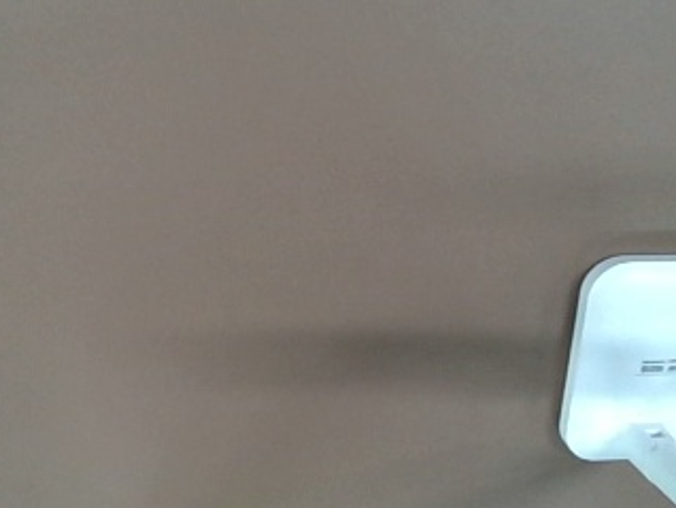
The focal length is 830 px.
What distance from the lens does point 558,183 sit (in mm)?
601

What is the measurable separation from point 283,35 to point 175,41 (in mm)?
70

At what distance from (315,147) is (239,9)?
0.341ft

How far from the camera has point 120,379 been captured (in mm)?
604

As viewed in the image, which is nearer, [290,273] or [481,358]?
[290,273]

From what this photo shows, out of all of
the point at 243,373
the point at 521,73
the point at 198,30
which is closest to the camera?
the point at 198,30

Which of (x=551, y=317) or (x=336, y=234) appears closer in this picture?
(x=336, y=234)

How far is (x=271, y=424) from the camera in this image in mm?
634

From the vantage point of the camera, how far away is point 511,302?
0.63 m

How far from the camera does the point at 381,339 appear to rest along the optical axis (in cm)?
62.3

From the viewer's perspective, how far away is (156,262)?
57.8 centimetres

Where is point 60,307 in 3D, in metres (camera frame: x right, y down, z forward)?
(-0.201, 0.038, 0.579)

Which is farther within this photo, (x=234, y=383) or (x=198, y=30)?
(x=234, y=383)

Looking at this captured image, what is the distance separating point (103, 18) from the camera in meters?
0.52

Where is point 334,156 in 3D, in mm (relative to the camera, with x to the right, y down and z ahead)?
(-3, -67, 572)

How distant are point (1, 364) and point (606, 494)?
50.0cm

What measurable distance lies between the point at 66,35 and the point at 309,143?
0.17 metres

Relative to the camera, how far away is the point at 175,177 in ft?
1.84

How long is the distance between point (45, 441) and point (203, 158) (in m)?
0.26

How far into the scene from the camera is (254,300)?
1.964 ft

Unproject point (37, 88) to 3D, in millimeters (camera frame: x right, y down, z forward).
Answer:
(-198, -109, 528)

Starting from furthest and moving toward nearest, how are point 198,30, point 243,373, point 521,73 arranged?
point 243,373, point 521,73, point 198,30

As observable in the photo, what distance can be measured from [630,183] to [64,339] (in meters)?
0.42
